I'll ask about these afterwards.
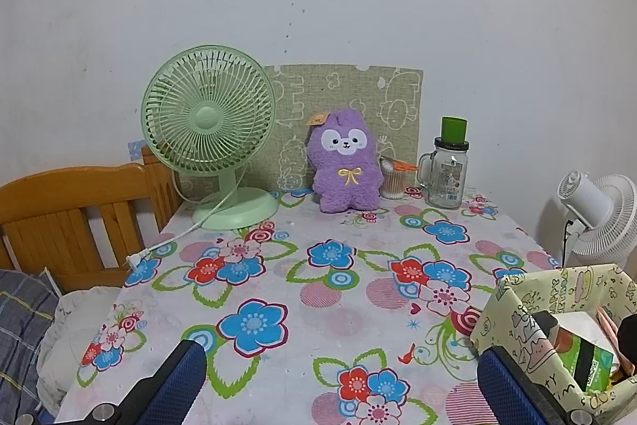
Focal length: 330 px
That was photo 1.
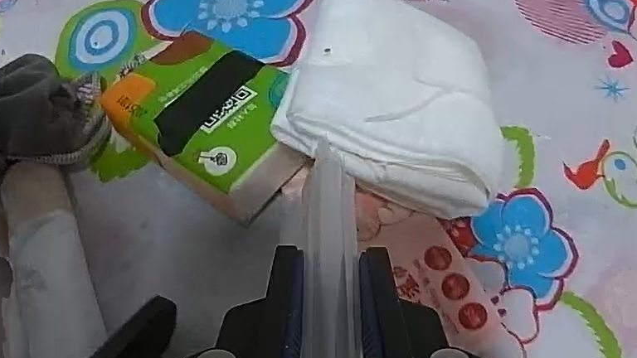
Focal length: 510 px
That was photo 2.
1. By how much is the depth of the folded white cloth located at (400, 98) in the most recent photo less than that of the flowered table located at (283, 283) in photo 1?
28.1 centimetres
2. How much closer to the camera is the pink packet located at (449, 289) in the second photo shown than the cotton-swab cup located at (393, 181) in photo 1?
53.5 centimetres
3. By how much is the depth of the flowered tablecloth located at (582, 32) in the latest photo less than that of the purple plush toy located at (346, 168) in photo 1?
37.4 centimetres
